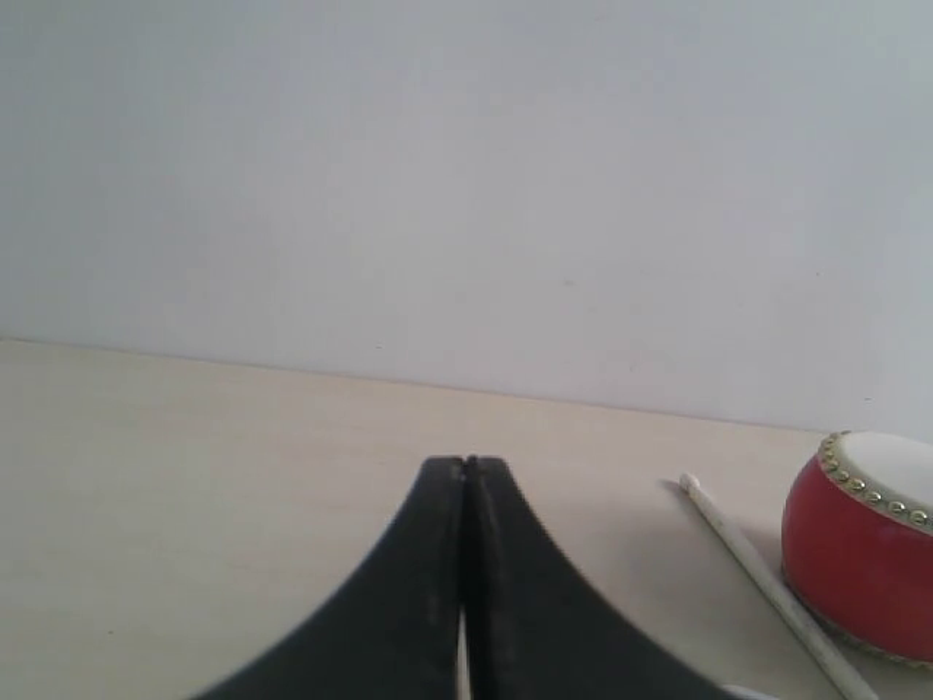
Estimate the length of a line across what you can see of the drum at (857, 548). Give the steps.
Real span ≈ 12.5 cm
Opposite edges: (857, 432), (857, 643)
Span in pixels = 643 - 432 = 211 px
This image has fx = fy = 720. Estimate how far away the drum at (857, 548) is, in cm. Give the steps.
Distance from the camera = focal length * real span / span in pixels = 720 * 12.5 / 211 = 42.7 cm
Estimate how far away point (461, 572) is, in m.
0.10
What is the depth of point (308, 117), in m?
0.62
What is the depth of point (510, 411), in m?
0.68
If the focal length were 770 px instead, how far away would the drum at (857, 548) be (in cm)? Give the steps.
Distance from the camera = focal length * real span / span in pixels = 770 * 12.5 / 211 = 45.6 cm
